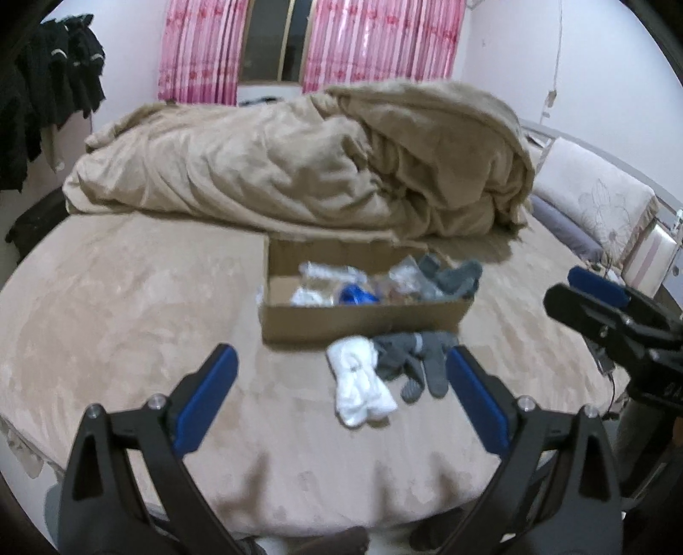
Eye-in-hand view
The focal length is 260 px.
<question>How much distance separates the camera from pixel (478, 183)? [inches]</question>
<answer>Its depth is about 16.8 inches.</answer>
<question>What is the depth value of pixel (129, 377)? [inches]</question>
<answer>It's roughly 7.8 inches from the lens.</answer>
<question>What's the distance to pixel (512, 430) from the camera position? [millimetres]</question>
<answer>That's 58 millimetres.</answer>
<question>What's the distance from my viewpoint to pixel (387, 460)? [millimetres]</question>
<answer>Looks like 203 millimetres.</answer>
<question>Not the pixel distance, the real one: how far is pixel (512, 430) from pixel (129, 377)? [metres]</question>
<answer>Straight line: 0.320 metres.</answer>
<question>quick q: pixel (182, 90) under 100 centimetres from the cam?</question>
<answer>no</answer>
